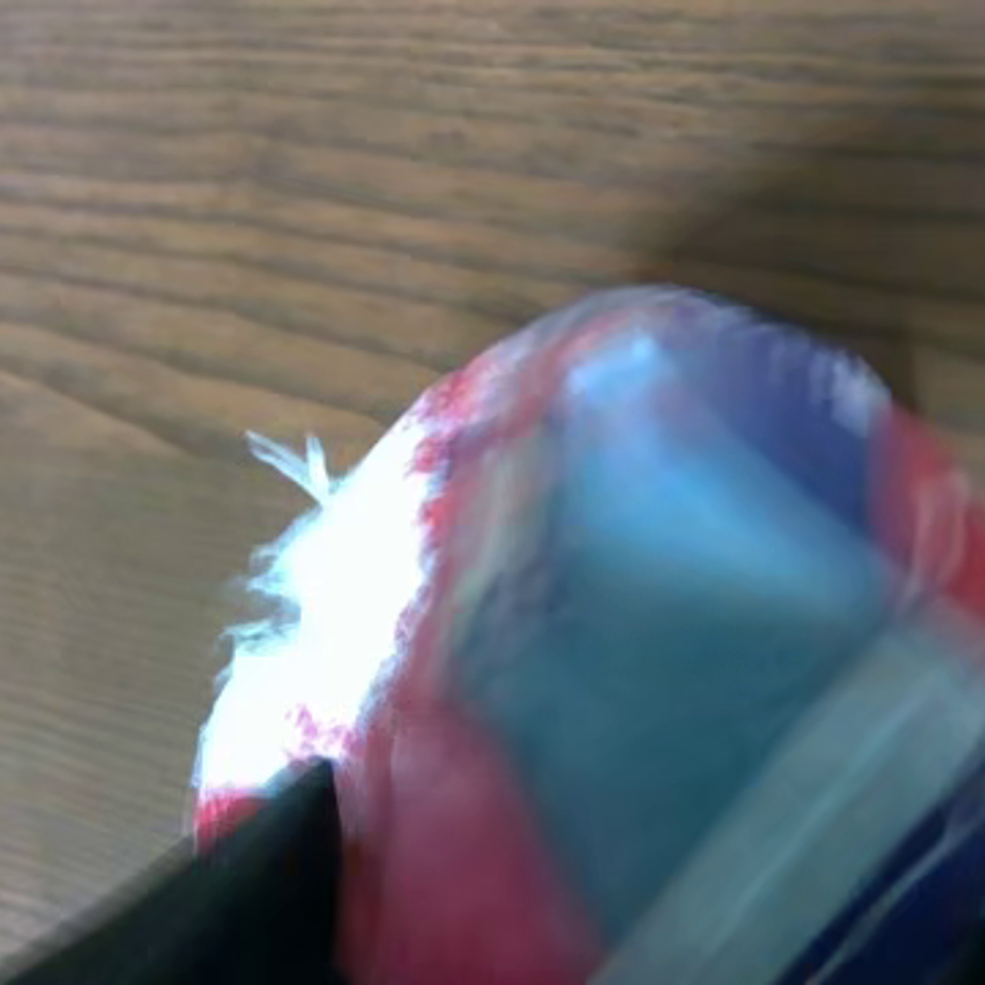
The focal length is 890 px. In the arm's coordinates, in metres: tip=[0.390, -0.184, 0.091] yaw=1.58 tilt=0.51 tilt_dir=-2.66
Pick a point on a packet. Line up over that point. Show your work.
Packet: at (668, 658)
Going straight down, the gripper lands at: (584, 807)
Offset right in the image: about 0.009 m
Offset up in the image: about 0.017 m
Image right, in the arm's axes = (cos(yaw), sin(yaw)) = (cos(1.58), sin(1.58)) = (-0.009, 1.000)
Image up, in the arm's axes = (-sin(yaw), cos(yaw)) = (-1.000, -0.009)
Move = offset right * image right + offset up * image up = 0.009 * (-0.009, 1.000) + 0.017 * (-1.000, -0.009) = (-0.017, 0.009) m
Target = tip + move = (0.390, -0.184) + (-0.017, 0.009) = (0.373, -0.175) m
Distance to move = sqrt((-0.017)^2 + 0.009^2) = 0.019 m
Lined up already (within 0.02 m)? 0.019 < 0.02, so yes
